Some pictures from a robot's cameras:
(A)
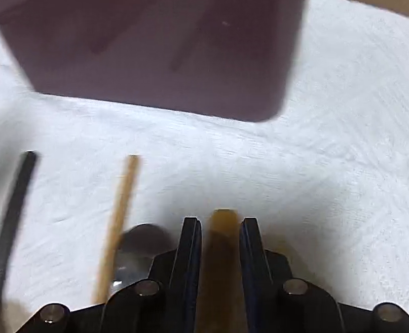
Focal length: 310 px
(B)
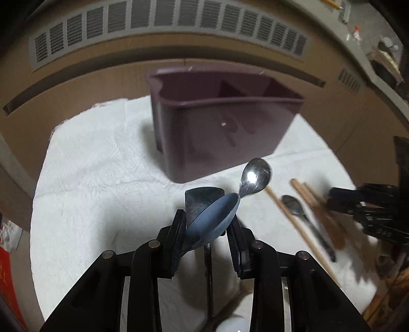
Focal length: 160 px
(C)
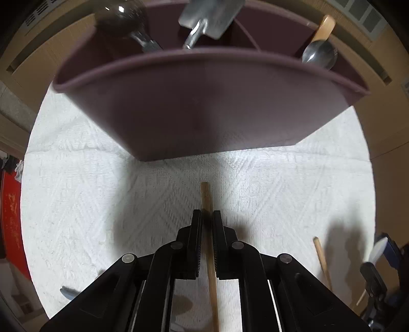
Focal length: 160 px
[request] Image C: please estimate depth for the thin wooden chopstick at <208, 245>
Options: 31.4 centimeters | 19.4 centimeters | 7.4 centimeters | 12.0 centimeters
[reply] 12.0 centimeters
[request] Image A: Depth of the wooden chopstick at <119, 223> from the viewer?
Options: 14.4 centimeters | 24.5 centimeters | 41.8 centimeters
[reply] 14.4 centimeters
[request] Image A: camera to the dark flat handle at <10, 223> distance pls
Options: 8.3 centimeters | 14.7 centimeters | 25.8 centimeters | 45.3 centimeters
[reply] 14.7 centimeters
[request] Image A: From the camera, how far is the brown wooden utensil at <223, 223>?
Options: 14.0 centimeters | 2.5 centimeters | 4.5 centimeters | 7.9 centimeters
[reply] 14.0 centimeters
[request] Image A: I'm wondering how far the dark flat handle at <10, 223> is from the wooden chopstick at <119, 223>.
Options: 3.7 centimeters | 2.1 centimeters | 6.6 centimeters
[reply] 6.6 centimeters
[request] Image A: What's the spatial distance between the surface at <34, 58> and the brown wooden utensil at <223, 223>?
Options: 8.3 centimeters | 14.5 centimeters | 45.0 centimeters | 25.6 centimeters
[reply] 14.5 centimeters
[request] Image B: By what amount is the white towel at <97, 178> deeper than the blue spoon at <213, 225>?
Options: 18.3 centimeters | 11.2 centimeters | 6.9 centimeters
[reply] 6.9 centimeters
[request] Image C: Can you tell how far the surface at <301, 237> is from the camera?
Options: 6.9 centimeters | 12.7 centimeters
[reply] 12.7 centimeters
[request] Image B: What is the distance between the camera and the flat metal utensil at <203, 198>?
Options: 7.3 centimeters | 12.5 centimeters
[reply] 12.5 centimeters
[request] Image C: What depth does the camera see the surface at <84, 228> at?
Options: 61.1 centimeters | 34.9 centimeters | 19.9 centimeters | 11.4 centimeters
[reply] 11.4 centimeters
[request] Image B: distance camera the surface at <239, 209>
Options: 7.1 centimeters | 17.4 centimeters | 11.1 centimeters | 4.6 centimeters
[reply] 17.4 centimeters
